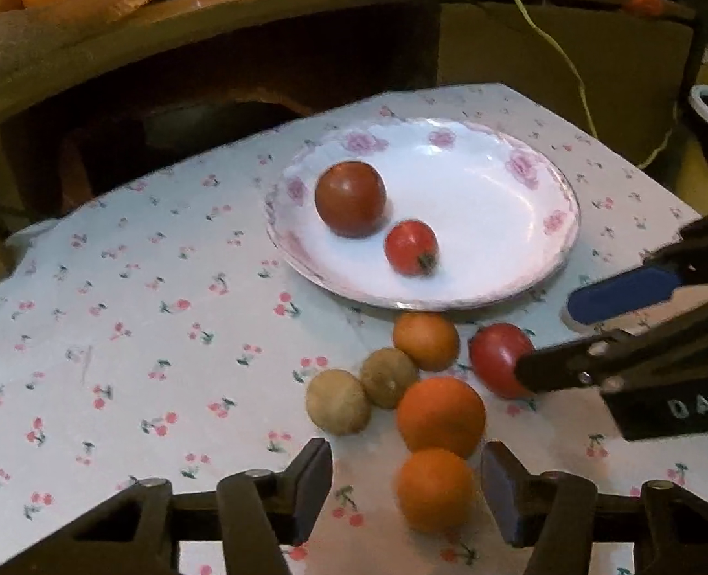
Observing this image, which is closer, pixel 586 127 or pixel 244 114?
pixel 244 114

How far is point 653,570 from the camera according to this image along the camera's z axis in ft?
0.17

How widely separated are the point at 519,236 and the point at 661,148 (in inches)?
19.83

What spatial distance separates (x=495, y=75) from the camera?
18.07 inches

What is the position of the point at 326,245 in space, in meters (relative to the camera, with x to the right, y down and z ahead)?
(-0.016, -0.024, 0.276)

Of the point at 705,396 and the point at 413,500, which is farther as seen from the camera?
the point at 413,500

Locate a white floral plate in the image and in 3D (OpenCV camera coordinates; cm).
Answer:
(532, 200), at (11.1, -5.7, 28.8)

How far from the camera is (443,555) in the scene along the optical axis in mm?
163

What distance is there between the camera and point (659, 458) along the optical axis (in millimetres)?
178

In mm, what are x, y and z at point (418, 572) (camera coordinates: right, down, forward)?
(22, 108, 159)

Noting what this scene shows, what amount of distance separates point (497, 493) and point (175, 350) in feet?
0.61

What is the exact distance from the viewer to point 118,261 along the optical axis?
299 millimetres

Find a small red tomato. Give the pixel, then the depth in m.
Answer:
(412, 247), 0.246 m

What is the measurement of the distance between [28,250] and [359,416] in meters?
0.30

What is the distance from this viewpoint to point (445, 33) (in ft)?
1.35

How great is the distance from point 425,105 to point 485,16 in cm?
12.2

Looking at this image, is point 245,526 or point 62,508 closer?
point 245,526

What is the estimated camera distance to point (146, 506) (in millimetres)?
80

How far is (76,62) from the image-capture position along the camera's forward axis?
268 mm

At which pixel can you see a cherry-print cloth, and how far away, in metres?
(111, 356), 0.242 metres

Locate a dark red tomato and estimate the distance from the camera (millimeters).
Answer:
(351, 199), 266 millimeters
